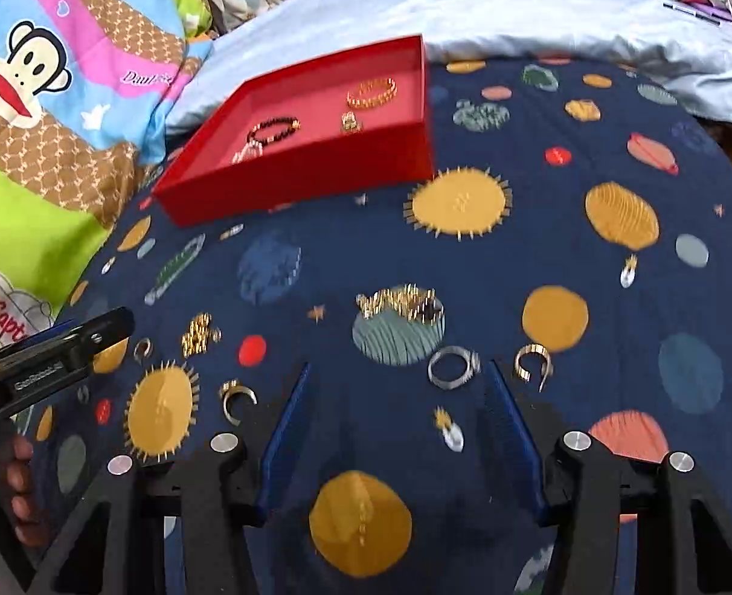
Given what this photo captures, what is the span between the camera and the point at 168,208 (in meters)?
0.299

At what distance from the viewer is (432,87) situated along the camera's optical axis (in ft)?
1.153

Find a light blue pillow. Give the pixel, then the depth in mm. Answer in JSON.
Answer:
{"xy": [519, 10], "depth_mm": 410}

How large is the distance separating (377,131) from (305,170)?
0.061 m

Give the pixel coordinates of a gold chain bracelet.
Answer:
(401, 303)

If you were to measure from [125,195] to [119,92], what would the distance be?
259mm

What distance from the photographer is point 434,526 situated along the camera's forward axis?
0.430ft

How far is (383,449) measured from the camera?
0.158 metres

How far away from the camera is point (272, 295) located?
0.234 metres

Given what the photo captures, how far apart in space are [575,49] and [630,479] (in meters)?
0.475

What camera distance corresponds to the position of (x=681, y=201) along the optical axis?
7.11 inches

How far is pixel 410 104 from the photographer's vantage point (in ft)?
1.109

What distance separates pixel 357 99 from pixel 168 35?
59.0 cm

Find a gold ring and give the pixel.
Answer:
(534, 362)

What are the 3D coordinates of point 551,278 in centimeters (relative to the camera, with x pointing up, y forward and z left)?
(0.9, 18.1, -9.8)

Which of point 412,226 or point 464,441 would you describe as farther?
point 412,226

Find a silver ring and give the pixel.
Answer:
(449, 368)

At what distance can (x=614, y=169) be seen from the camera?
0.214m

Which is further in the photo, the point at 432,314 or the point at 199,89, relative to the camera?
the point at 199,89

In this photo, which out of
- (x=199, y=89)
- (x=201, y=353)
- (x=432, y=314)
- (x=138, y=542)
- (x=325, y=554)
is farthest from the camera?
(x=199, y=89)

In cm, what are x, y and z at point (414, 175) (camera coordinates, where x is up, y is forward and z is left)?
(8.5, 25.2, -3.3)

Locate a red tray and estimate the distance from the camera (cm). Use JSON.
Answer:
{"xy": [301, 185], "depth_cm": 26.8}
